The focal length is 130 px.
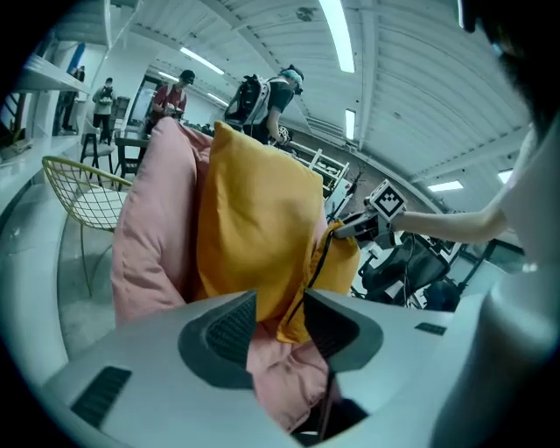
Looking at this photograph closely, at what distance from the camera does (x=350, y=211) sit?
12.688ft

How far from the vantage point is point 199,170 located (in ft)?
0.922

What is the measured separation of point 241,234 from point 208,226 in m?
0.067

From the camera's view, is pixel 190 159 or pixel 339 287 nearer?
pixel 190 159

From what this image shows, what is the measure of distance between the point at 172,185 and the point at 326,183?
4114mm

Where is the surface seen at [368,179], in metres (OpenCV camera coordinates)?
(2.858, -1.415, 3.570)

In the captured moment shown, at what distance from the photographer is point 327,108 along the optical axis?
259.0 cm

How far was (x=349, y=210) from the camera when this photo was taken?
3870mm

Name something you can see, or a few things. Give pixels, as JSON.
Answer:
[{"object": "ceiling light strip", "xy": [337, 34]}]

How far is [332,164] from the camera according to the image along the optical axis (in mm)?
3669

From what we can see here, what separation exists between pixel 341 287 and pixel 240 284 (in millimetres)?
274

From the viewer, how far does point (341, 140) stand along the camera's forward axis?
3.378m

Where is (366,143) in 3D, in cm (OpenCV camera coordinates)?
(255.9, -237.9, 305.7)

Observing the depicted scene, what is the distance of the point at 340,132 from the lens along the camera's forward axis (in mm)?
3219

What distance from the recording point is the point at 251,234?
0.866 feet

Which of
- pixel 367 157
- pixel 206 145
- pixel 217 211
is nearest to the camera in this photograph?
pixel 217 211

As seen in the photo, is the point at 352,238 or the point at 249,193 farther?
the point at 352,238

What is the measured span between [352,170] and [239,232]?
4522 mm
